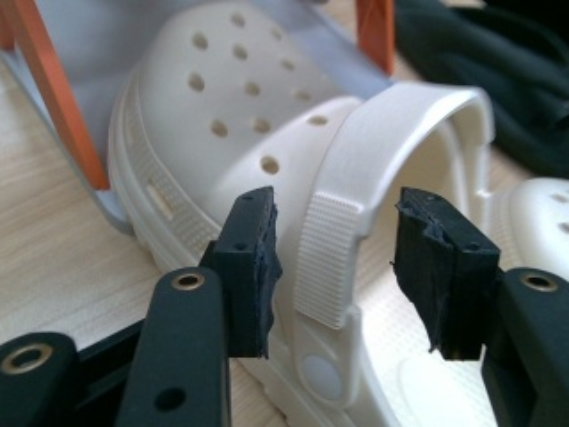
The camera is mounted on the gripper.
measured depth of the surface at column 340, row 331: 10.4 centimetres
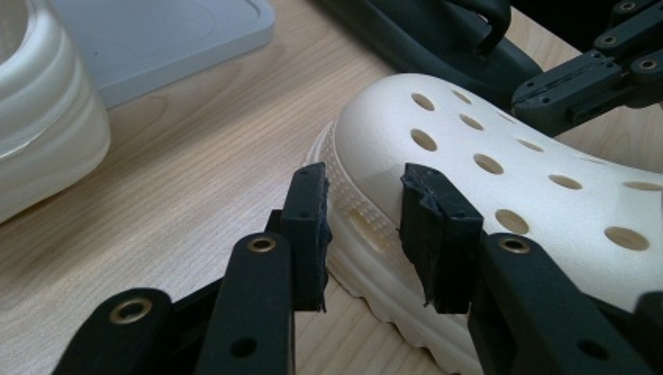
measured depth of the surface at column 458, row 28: 24.5 centimetres
